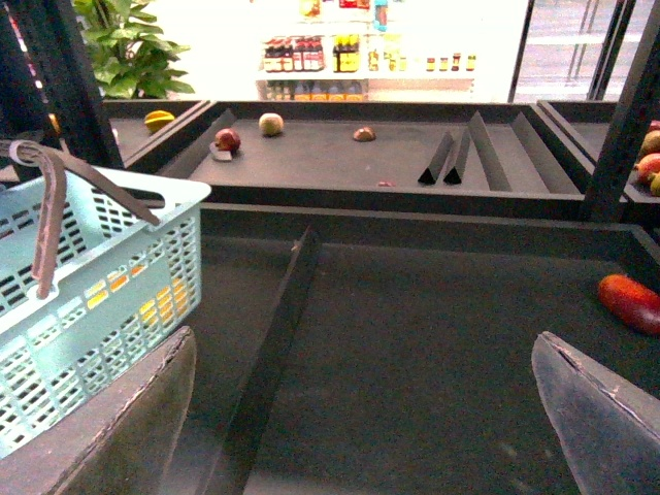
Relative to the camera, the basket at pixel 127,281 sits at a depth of 46 centimetres.
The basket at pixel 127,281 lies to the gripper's left.
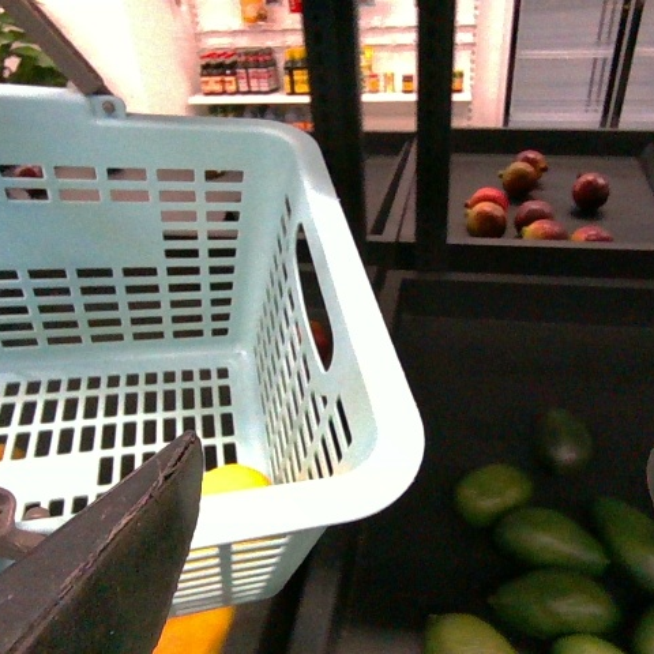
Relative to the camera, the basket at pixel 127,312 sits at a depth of 42 centimetres.
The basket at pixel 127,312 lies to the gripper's left.
